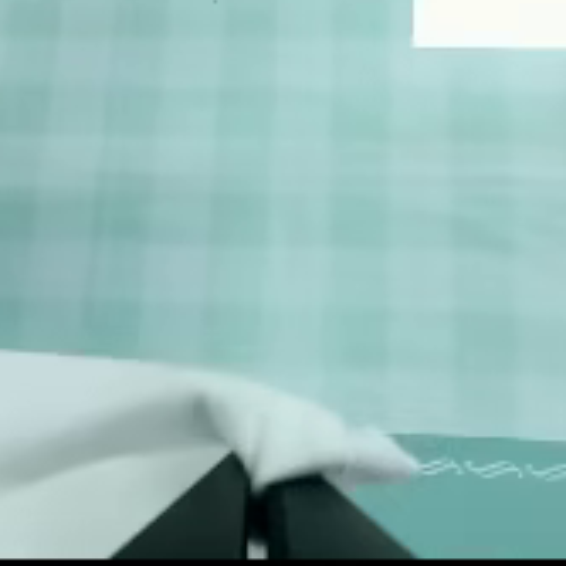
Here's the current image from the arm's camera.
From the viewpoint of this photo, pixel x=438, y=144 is 523 millimetres away.
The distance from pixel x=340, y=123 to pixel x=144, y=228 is 151 millimetres.
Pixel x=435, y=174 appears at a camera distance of 517 millimetres.
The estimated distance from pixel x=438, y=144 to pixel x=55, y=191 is 259 millimetres.
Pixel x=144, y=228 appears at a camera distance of 516 millimetres.
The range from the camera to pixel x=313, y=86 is 541 millimetres.
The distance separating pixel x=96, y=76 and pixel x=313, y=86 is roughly 153 millimetres.
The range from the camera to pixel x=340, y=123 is 534 millimetres.
